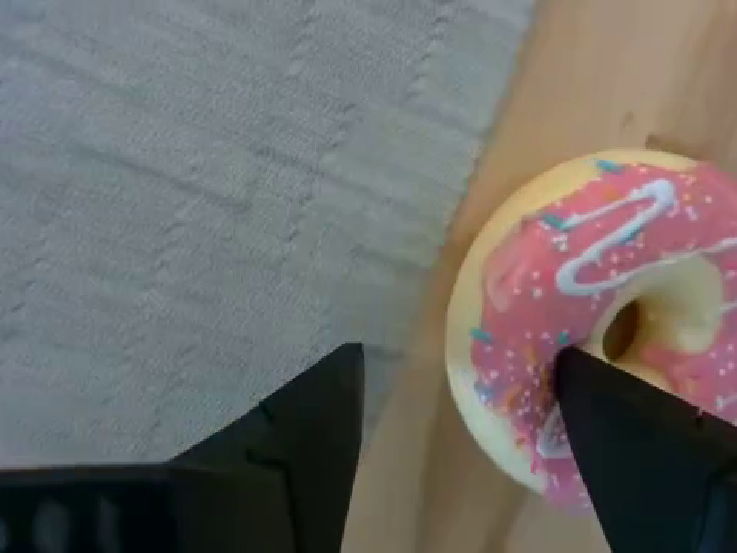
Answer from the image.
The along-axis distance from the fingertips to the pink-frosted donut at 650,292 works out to 0.012 m.
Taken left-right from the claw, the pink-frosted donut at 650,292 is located 0.043 m right.
